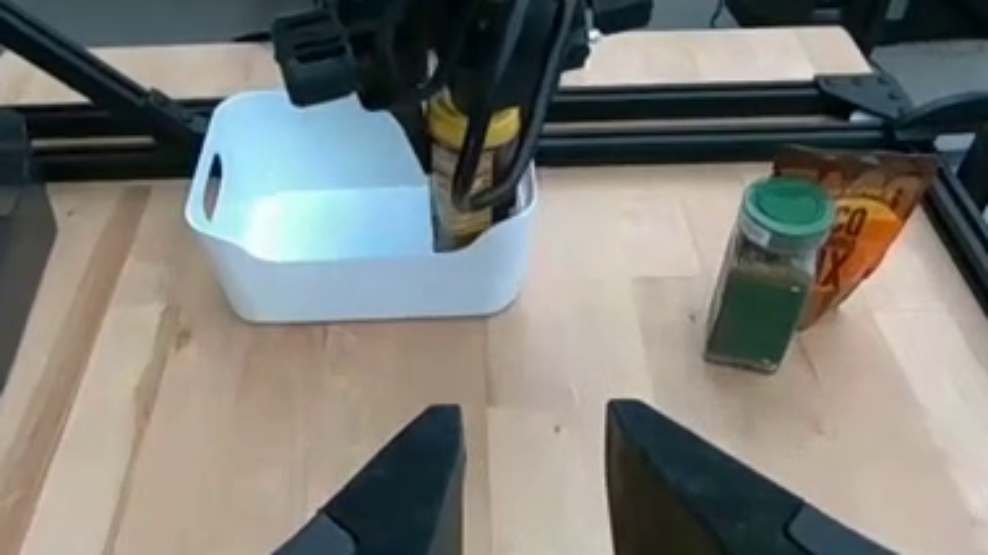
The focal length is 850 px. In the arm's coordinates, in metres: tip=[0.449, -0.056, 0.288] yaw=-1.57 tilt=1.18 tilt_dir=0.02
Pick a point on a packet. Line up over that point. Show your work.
Packet: at (856, 212)
Spot straight below the gripper: below the picture
Gap right in the picture ≈ 0.195 m
Gap up in the picture ≈ 0.287 m
Picture right, in the arm's axes = (cos(yaw), sin(yaw)) = (cos(-1.57), sin(-1.57)) = (0.001, -1.000)
Picture up, in the arm's axes = (-sin(yaw), cos(yaw)) = (1.000, 0.001)
Move = gap right × picture right + gap up × picture up = 0.195 × (0.001, -1.000) + 0.287 × (1.000, 0.001) = (0.287, -0.195) m
New position = tip + move = (0.449, -0.056) + (0.287, -0.195) = (0.736, -0.251) m
Distance to move = √(0.287² + (-0.195)²) = 0.347 m
Lined up before the move (within 0.02 m)? 0.347 ≥ 0.02, so no
